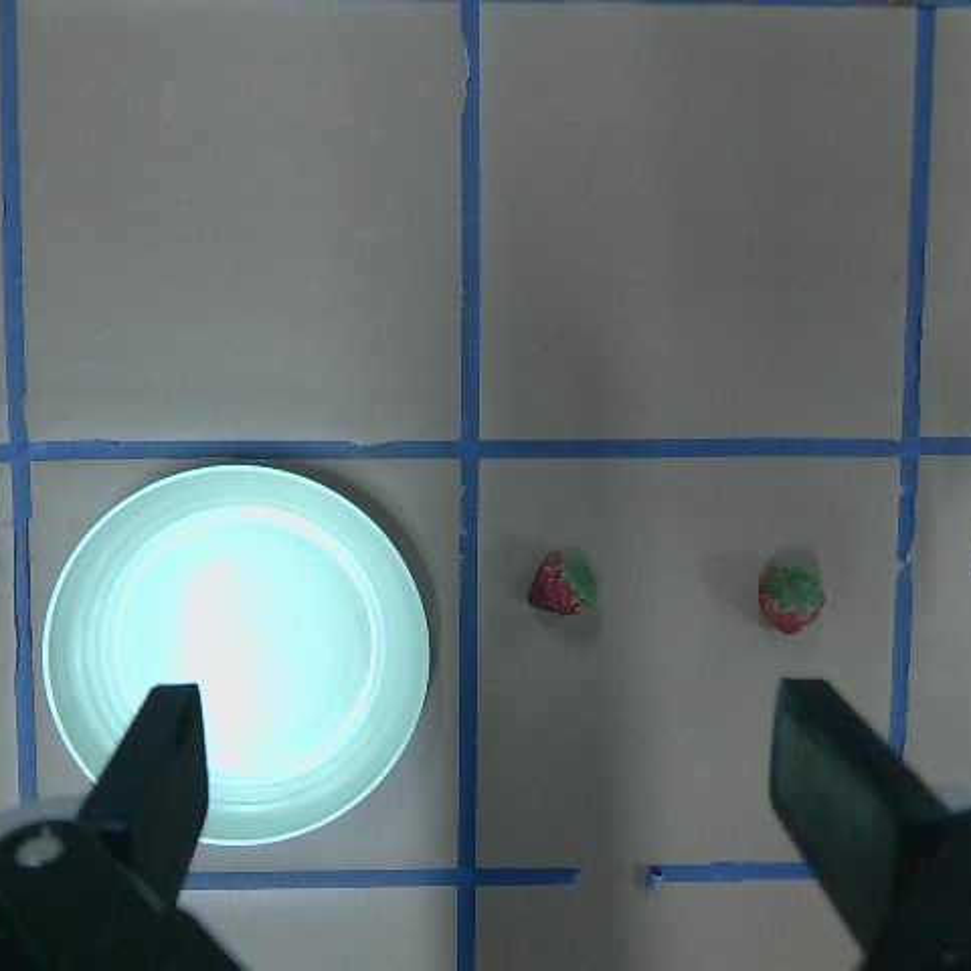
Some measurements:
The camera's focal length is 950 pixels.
**Question:** gap between jaw tips and the plate at pixel (x=243, y=581)?
**Answer:** About 356 millimetres.

